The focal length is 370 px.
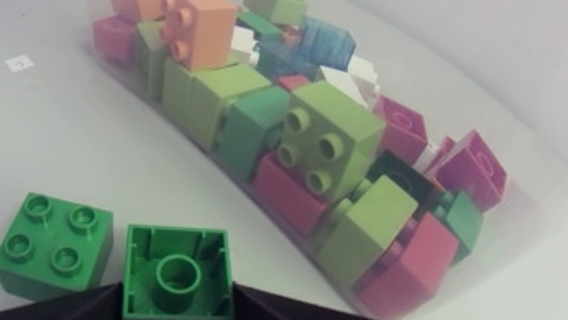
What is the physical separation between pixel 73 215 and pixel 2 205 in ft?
0.146

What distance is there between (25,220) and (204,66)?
89mm

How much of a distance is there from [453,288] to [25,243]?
0.136 meters

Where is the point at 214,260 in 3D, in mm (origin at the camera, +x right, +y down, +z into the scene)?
(-22, 33, 117)

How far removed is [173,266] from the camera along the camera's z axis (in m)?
0.104

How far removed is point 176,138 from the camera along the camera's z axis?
6.88 inches

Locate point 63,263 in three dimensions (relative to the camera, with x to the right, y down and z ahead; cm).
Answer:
(-6.4, 3.0, 9.2)

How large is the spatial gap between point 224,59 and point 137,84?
0.238 feet

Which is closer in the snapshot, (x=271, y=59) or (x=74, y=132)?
(x=271, y=59)

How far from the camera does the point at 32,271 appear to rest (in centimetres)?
8.6

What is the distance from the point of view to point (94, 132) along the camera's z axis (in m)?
0.161

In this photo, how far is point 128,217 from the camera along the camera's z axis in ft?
0.439

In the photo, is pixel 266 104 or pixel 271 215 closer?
pixel 266 104

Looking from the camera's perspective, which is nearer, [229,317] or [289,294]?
[229,317]

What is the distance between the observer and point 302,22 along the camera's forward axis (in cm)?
10.5

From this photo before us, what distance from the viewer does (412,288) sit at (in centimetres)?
11.8

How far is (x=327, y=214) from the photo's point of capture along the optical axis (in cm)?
13.2
